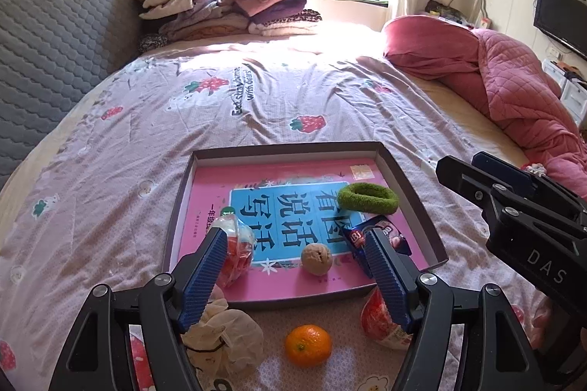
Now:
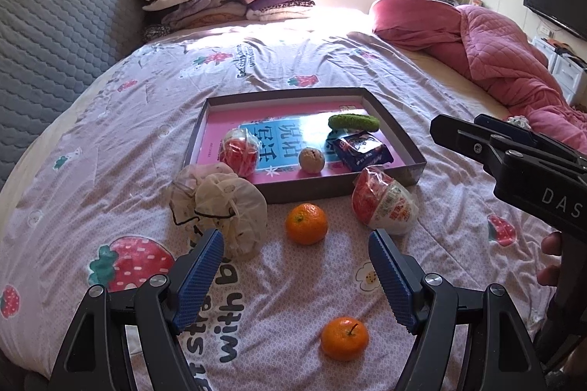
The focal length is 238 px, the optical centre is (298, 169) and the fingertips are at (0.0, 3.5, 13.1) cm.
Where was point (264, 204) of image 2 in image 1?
[259, 333]
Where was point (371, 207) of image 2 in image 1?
[383, 333]
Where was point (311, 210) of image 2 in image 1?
[315, 337]
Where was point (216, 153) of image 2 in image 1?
[202, 232]
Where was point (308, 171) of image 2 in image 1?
[312, 273]
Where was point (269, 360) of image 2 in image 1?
out of view
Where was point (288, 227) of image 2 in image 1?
[288, 352]
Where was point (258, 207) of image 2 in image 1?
[253, 338]
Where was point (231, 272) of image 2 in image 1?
[226, 387]
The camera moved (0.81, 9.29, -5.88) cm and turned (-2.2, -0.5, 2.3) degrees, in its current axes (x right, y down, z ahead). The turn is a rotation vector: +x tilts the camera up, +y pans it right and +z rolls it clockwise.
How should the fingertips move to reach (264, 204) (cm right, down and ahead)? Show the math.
In image 1: (259, 333)
Lens distortion: too large to triangulate
Depth by eye ≈ 21.9 cm
Right of the camera ≈ -3.2 cm
Down from the camera ≈ 3.4 cm
Offset = (right, down, depth) − fingertips = (-3.2, 3.4, 21.9) − (0.0, 3.5, 13.1) = (-3.2, -0.1, 8.8) cm
Would the fingertips close on that exact spot? no
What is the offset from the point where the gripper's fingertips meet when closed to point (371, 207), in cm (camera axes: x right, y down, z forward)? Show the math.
In image 1: (383, 333)
Lens distortion: too large to triangulate
Depth by eye ≈ 21.9 cm
Right of the camera ≈ 7.0 cm
Down from the camera ≈ 3.7 cm
Offset = (right, down, depth) − fingertips = (7.0, 3.7, 21.9) − (0.0, 3.5, 13.1) = (7.0, 0.2, 8.8) cm
Would the fingertips close on that exact spot? no
